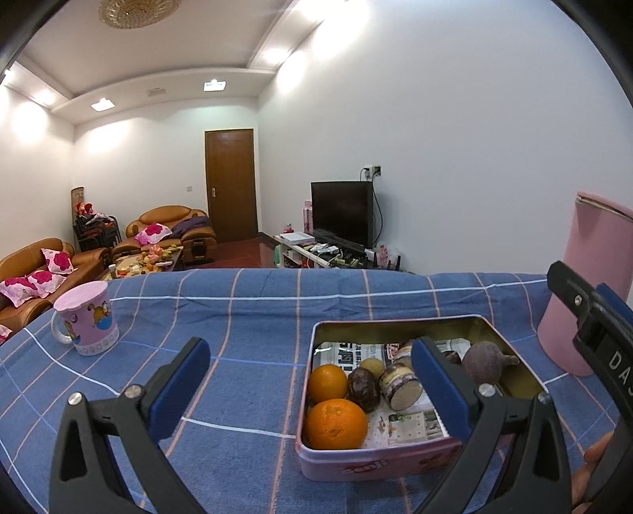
Which is nearer in depth, the point at [239, 274] or the point at [241, 99]?
=> The point at [239, 274]
How far is the point at [241, 99] to the point at [239, 274]? (Unit: m)
=> Around 4.703 m
Please tell me the depth of the point at [483, 226] as seen from the camera. (Unit: m)
=> Around 0.929 m
